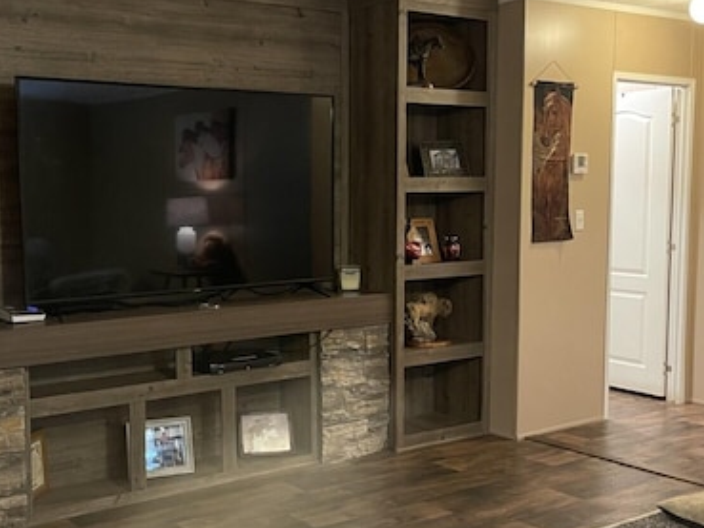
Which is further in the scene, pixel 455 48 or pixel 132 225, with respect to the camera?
pixel 455 48

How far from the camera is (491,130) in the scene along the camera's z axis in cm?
520

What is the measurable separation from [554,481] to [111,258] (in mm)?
2294

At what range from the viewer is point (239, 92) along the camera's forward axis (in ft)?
14.6

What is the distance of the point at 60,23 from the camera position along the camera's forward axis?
13.3 ft

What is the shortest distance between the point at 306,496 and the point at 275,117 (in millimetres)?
1818

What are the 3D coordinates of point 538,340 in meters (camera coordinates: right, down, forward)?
(1.01, 0.42, 5.24)

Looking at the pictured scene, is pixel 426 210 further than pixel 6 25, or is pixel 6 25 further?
pixel 426 210

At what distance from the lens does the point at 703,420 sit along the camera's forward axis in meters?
5.76

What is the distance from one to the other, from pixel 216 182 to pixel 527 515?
2030 mm

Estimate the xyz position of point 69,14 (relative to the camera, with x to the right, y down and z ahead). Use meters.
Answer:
(-1.26, -1.12, 4.09)

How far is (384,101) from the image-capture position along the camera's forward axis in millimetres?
4874

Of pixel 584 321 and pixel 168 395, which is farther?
pixel 584 321

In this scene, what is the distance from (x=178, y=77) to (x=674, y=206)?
3339 millimetres

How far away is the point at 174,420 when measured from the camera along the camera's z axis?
4.33 m

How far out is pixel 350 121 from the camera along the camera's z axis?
509 cm

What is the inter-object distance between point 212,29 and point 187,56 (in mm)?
200

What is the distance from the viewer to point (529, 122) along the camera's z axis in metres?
5.08

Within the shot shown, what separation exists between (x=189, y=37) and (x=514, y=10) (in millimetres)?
1751

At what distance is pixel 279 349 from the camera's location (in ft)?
15.4

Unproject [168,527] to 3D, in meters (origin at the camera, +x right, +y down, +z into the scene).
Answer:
(-0.75, 1.08, 3.78)
